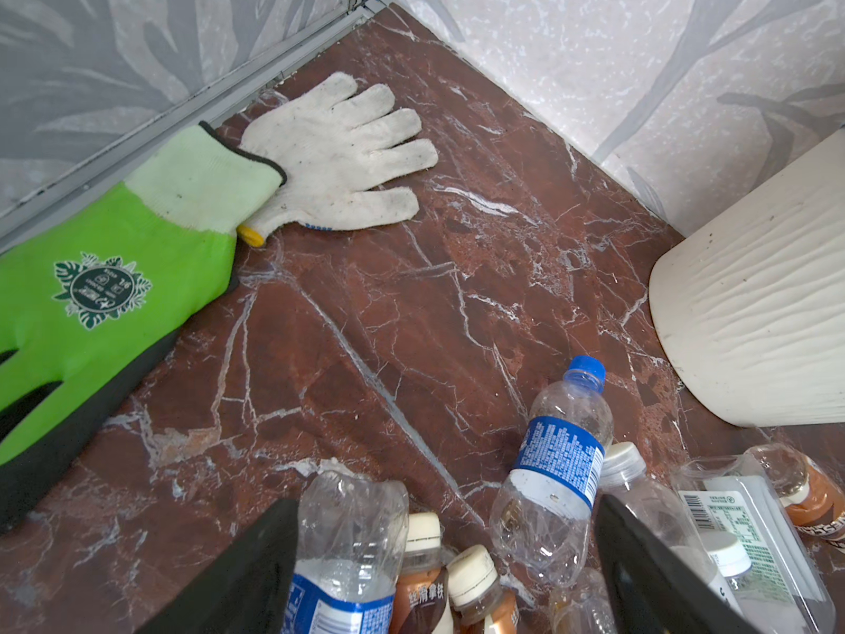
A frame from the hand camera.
[request] To land on the white work glove, should the blue-capped bottle @ (540, 516) move up or down on screen?
A) down
B) up
[reply] B)
[request] In the photo, is the crushed blue-labelled bottle @ (354, 513) right or left of the blue-capped bottle @ (540, 516)?
A) right
B) left
[reply] B)
[request] If a person carried the white work glove to the blue-capped bottle @ (540, 516), would they be moving it farther from the camera or closer to the camera?
A) farther
B) closer
[reply] B)
[request] what side of the white work glove is the gripper on, horizontally speaking, in this image?
A) left
B) right
[reply] B)
[request] In terms of distance from the camera, is the crushed blue-labelled bottle @ (354, 513) closer or farther than the white work glove?
A) farther
B) closer
[reply] B)
[request] which way does the crushed blue-labelled bottle @ (354, 513) move in the image to get to the white work glove, up or down?
A) down
B) up
[reply] B)
